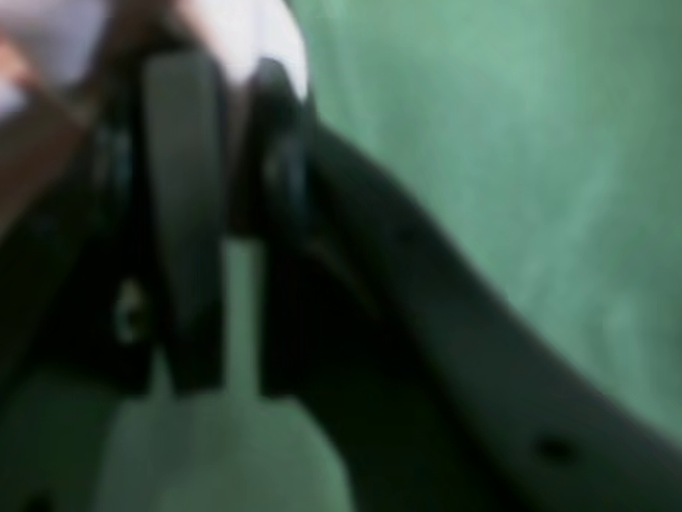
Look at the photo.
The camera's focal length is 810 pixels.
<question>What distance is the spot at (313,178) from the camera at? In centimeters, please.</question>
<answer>about 9.3 centimeters</answer>
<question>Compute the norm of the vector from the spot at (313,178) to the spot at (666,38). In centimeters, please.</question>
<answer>about 19.6 centimeters</answer>
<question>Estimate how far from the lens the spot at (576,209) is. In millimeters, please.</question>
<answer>about 244 millimeters</answer>
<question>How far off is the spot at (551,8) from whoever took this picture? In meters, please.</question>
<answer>about 0.244 meters</answer>
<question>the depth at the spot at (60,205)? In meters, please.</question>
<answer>about 0.086 meters</answer>
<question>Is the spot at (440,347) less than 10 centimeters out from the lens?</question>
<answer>yes</answer>
